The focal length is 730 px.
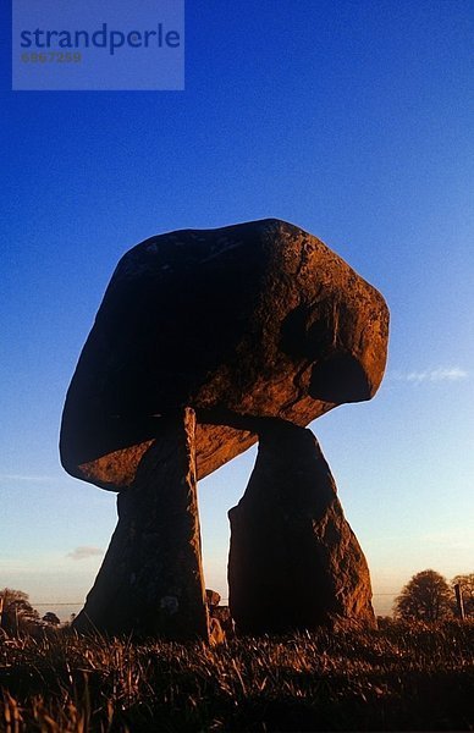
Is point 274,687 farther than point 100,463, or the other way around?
point 100,463

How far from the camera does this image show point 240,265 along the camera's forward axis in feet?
34.7

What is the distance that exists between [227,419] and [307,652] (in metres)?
5.56

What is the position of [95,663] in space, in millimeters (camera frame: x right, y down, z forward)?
(-1096, 2311, 5641)

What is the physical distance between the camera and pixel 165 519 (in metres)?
10.5

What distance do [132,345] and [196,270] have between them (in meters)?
1.48

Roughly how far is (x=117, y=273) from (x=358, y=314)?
3941 mm

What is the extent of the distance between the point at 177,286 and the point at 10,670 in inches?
238

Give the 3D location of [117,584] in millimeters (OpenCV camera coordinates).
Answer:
(-1699, 3110, 10352)

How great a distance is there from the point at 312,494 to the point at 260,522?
108 cm

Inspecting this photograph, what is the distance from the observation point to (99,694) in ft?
16.3

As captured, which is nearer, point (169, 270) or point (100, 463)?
point (169, 270)

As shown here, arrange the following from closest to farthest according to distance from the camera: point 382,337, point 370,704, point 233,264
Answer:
point 370,704, point 233,264, point 382,337

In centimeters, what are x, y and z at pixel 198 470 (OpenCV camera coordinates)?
(-78, 212, 1472)

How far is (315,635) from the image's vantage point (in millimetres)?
9695

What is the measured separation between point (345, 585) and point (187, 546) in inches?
115

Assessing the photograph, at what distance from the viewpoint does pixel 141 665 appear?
232 inches

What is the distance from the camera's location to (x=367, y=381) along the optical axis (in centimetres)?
1255

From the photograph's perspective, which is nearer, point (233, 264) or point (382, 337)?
point (233, 264)

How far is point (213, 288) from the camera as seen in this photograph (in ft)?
34.8

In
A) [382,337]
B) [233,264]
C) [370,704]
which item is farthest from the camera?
[382,337]

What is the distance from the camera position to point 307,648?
7672mm

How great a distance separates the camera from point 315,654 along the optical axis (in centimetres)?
675
